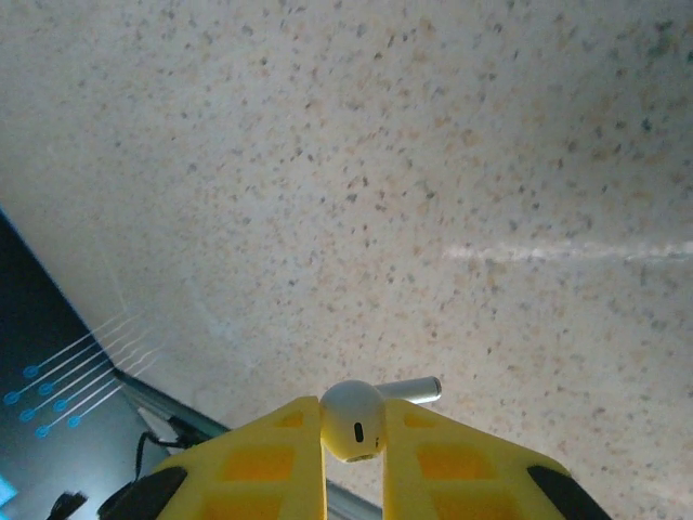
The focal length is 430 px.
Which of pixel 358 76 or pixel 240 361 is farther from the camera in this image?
pixel 240 361

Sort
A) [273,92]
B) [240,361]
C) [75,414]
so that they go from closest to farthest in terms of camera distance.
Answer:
[273,92] → [240,361] → [75,414]

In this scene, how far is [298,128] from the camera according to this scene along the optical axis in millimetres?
150

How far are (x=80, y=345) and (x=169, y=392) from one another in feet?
0.945

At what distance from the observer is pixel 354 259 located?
16.9 centimetres

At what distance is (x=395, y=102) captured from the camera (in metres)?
0.121

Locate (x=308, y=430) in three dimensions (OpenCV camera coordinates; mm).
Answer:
(-7, 30, 75)

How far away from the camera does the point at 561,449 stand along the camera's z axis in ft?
0.506

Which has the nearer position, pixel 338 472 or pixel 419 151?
pixel 419 151

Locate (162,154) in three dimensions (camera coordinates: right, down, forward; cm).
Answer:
(-9.6, -5.7, 21.8)

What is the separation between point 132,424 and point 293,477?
84.0 centimetres

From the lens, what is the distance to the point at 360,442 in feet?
0.274

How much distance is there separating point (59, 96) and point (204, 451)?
0.920ft

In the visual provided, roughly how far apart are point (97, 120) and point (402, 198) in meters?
0.204

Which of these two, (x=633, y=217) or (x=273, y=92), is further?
(x=273, y=92)

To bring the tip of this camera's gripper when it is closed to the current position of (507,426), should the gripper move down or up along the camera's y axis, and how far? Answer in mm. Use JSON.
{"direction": "down", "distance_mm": 29}

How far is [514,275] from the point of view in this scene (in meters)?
0.127

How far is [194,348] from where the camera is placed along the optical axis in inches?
14.20

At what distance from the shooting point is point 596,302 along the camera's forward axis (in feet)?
0.379

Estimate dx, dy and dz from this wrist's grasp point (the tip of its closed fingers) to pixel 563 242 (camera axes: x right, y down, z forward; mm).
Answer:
(56, -41, 19)

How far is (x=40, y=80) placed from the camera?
26.3 centimetres

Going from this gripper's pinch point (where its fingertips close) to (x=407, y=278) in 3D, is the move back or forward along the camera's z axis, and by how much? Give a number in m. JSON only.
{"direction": "forward", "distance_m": 0.063}

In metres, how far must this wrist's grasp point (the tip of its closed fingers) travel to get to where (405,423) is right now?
0.018

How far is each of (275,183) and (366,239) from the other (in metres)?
0.046

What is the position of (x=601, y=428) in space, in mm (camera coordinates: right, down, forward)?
(83, 54, 138)

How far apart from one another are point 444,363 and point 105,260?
342 millimetres

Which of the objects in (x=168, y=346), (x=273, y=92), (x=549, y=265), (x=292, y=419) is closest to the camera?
(x=292, y=419)
